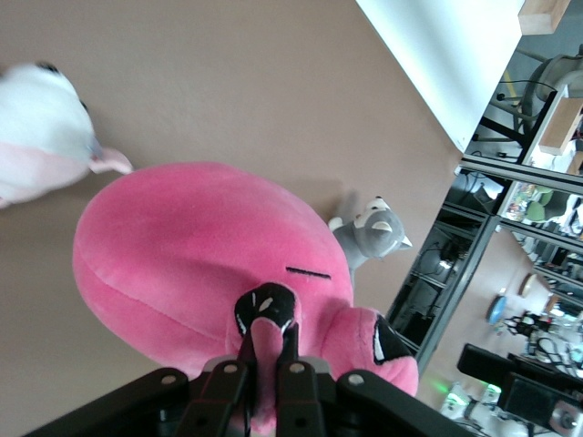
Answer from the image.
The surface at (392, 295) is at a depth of one hundred seventeen centimetres.
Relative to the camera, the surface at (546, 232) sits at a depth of one hundred sixty-one centimetres.
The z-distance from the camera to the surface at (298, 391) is ten centimetres.
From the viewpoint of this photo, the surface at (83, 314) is fifty-two centimetres away.
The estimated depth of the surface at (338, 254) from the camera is twenty-three centimetres.
